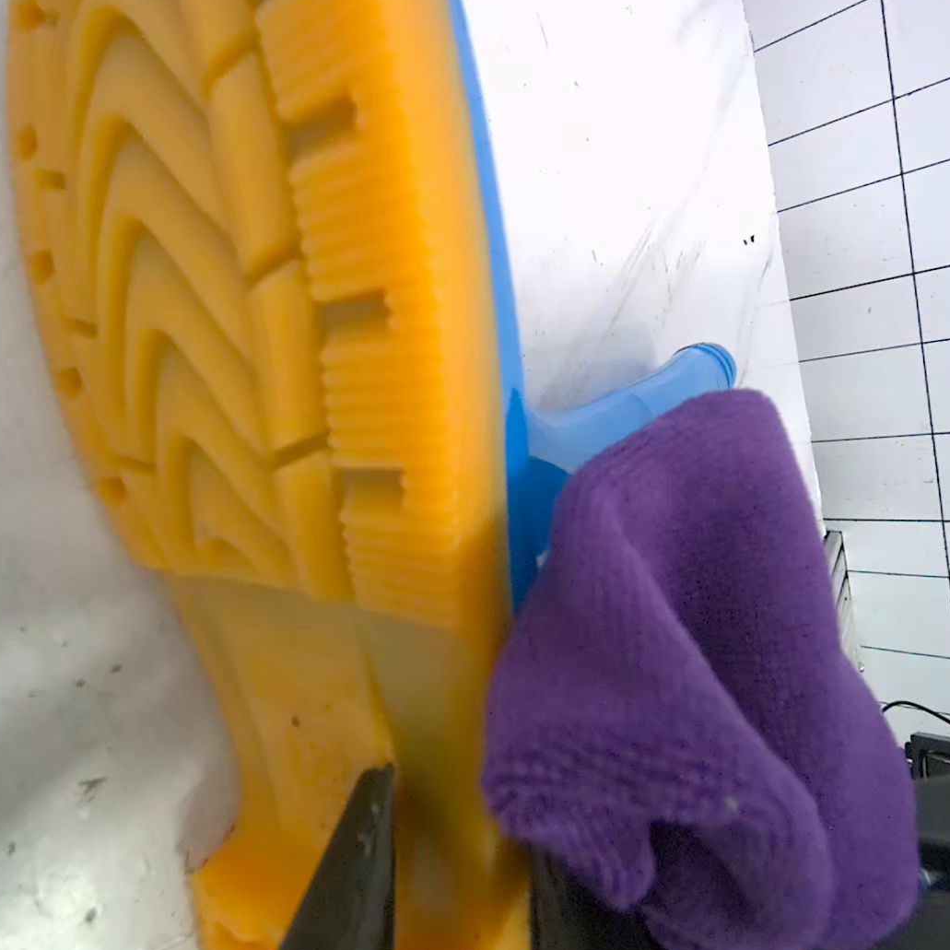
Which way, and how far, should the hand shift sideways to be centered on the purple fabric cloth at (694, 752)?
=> Right by 2.5 centimetres.
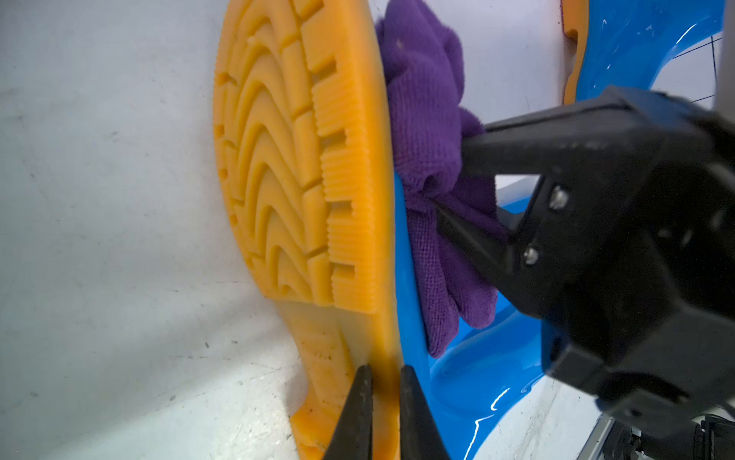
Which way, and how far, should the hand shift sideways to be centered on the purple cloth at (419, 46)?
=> Right by 1.4 centimetres.
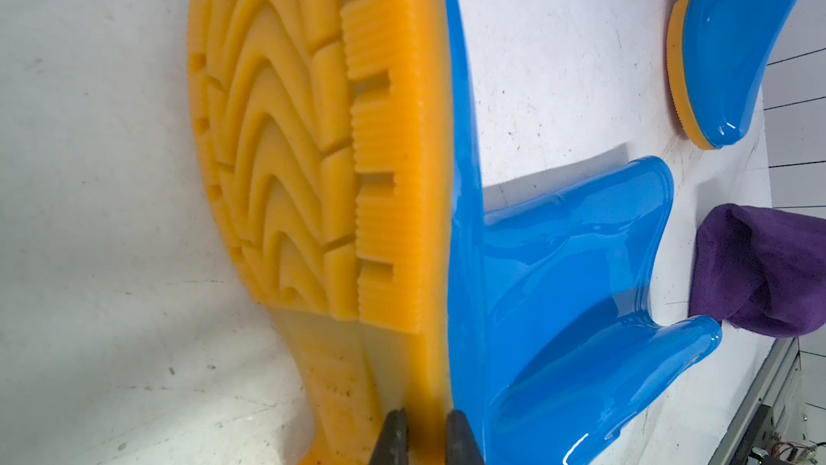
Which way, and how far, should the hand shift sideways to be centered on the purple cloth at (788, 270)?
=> Right by 31.7 centimetres.
